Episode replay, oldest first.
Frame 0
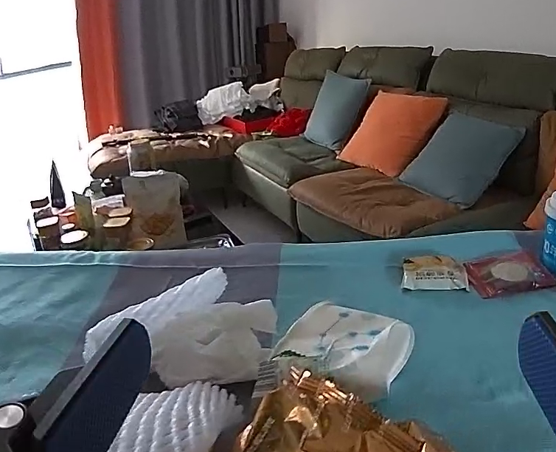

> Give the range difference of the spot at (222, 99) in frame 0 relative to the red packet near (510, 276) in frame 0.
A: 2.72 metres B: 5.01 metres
A
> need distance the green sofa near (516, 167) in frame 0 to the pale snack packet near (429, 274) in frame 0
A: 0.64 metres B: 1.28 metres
B
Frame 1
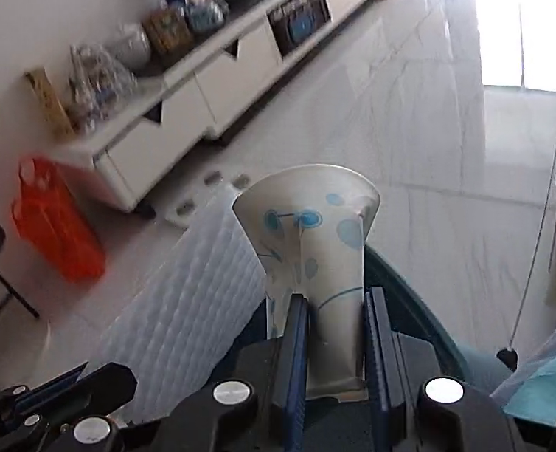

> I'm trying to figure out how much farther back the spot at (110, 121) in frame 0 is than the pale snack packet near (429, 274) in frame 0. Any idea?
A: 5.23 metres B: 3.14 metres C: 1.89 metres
B
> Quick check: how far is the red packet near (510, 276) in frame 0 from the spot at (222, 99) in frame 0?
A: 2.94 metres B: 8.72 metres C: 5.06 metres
A
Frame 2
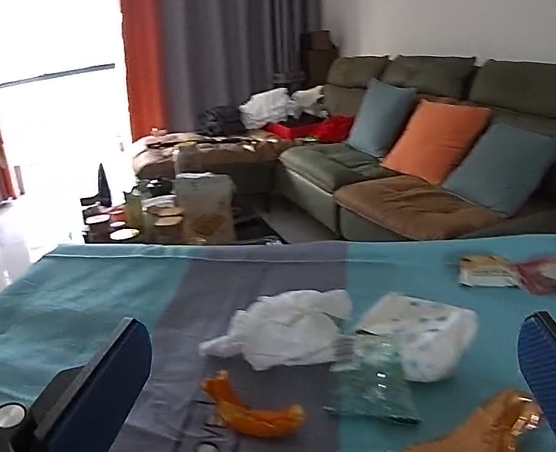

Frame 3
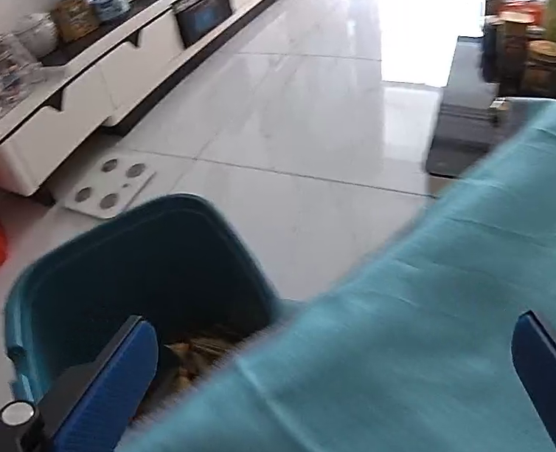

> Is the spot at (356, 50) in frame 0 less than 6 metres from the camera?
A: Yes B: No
A
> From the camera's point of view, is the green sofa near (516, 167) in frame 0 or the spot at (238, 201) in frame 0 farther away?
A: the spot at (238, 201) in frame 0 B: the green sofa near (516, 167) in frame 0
A
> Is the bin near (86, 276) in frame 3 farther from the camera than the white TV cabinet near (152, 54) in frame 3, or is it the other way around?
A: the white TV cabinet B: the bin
A
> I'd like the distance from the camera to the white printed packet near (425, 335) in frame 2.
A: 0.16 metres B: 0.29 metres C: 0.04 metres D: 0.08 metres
B
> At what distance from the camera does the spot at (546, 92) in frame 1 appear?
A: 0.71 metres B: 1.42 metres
B
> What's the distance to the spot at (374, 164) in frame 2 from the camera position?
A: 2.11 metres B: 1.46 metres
A
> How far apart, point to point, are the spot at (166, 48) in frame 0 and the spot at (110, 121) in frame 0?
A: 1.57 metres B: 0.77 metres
B
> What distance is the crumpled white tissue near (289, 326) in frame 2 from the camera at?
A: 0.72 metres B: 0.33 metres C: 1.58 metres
B
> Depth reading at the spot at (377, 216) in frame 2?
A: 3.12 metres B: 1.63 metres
B
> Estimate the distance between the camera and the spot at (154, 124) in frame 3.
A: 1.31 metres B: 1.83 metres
B
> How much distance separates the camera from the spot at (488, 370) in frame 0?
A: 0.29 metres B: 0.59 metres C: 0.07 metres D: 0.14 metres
A
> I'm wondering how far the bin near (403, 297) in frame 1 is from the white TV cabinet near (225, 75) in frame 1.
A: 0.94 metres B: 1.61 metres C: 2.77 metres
B
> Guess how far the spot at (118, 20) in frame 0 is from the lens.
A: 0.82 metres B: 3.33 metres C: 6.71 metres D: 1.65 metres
B
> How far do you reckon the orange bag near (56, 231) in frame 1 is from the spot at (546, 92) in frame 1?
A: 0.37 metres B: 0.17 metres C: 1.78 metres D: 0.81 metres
C
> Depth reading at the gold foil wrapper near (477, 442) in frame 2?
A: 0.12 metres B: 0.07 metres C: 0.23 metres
C
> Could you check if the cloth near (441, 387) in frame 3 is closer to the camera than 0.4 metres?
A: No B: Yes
B
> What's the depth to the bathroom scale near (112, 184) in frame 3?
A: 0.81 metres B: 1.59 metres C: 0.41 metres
B
